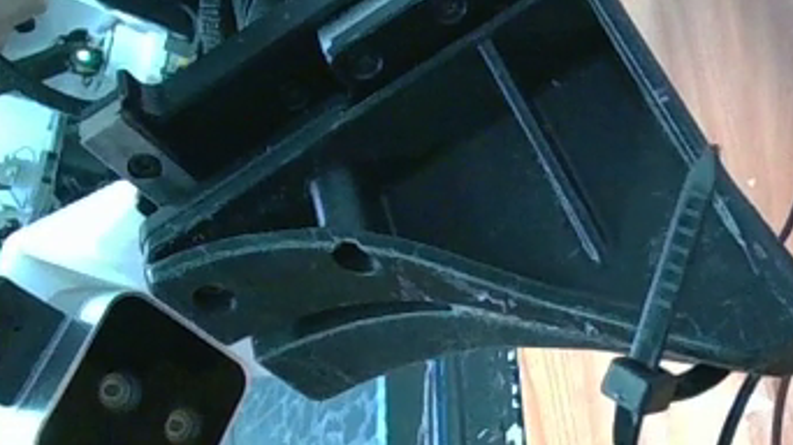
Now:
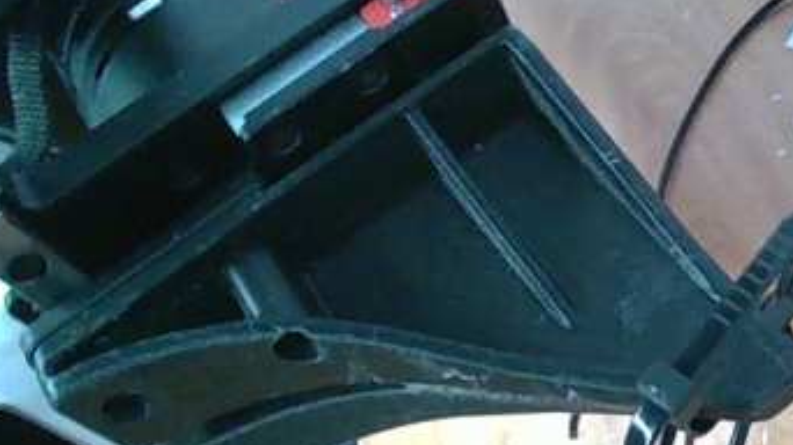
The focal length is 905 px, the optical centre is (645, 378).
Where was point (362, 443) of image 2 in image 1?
[524, 369]
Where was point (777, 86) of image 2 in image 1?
out of view
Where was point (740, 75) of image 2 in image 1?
out of view
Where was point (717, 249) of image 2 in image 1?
out of view
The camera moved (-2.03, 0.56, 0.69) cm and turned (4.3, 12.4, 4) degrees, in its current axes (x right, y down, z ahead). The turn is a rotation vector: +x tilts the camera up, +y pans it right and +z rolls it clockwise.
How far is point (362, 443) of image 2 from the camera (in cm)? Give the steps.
In image 1: (524, 369)
Lens distortion: small
Without the rotation = (524, 369) rotated by (-4.3, -12.4, -4) degrees = (317, 455)
Disparity in x = 317 - 362 = -45 px
Pixels from centre = 317 - 645 = -328 px
Depth = (focal length * move right - pixels from centre * move ahead) / disparity = (905 * (-2.03) - (-328) * 0.69) / (-45) = (-1837.15 - (-226.32)) / (-45) = -1610.83 / (-45) = 35.8 cm
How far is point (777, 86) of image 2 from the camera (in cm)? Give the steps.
In image 1: out of view, so can't triangulate
Depth ~ 26.3 cm
